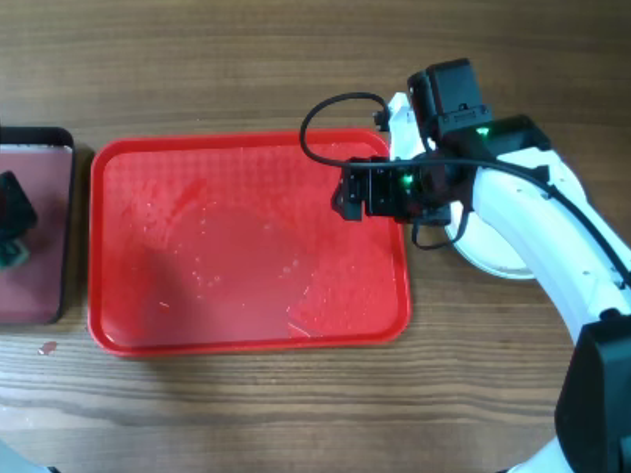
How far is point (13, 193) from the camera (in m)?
0.806
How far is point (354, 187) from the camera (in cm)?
76.6
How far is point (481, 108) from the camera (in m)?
0.656
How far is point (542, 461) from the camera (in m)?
0.601
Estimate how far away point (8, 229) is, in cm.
79.8
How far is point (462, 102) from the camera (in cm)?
65.5
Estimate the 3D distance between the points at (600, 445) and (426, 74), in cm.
37.3
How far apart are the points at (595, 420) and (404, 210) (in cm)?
34.9
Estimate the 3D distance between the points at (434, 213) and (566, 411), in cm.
32.5
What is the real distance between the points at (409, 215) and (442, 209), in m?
0.044
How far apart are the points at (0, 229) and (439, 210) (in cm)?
47.9
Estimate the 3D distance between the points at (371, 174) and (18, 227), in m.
0.395
